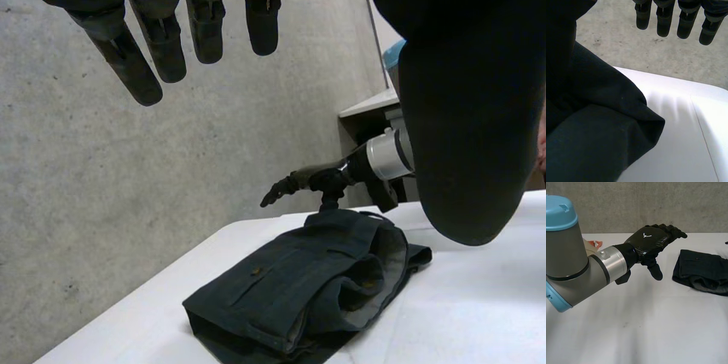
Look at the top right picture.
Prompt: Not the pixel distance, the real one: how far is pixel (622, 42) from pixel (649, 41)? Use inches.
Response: 3.7 inches

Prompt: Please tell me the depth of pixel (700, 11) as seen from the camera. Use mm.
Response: 423 millimeters

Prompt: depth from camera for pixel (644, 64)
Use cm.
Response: 50.7 centimeters

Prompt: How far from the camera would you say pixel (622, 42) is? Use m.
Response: 0.502 meters

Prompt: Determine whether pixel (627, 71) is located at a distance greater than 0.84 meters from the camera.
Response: no

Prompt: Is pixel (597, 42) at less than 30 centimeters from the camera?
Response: no

